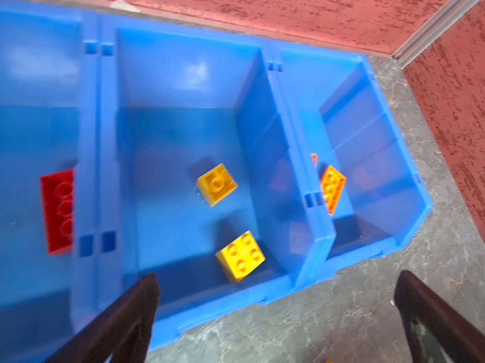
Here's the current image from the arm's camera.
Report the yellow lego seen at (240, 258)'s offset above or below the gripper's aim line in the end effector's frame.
Down: 103 mm.
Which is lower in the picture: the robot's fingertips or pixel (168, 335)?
Pixel (168, 335).
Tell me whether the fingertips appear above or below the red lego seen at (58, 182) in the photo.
Below.
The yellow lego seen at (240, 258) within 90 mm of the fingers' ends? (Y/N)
N.
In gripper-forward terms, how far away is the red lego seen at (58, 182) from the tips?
119 mm.
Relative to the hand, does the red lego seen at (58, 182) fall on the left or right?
Left.
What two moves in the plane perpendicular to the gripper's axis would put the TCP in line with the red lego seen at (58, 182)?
Left: 190 mm; down: 33 mm.
